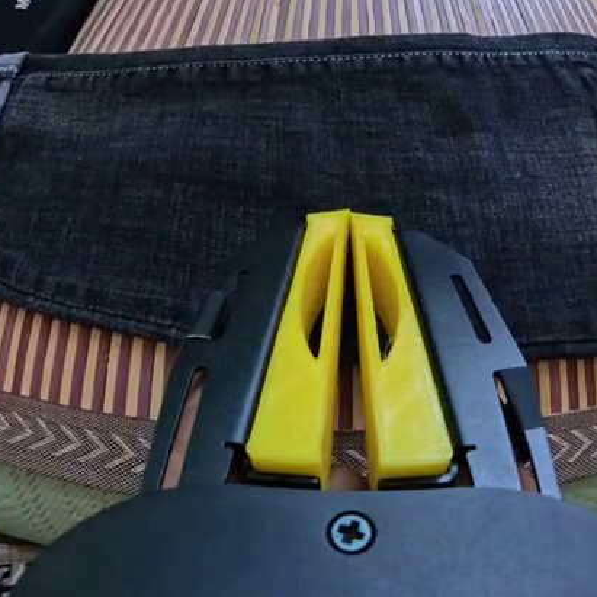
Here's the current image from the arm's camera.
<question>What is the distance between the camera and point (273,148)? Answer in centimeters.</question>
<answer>That's 23.0 centimeters.</answer>
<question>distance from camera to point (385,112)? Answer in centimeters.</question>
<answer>Somewhere near 23.0 centimeters.</answer>
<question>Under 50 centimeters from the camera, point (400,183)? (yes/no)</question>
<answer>Yes</answer>
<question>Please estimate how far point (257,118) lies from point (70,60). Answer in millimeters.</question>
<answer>Close to 162 millimeters.</answer>
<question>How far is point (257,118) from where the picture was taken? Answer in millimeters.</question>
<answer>Point (257,118) sits about 235 millimeters away.</answer>
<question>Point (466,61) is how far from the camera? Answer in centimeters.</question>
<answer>Approximately 23.3 centimeters.</answer>
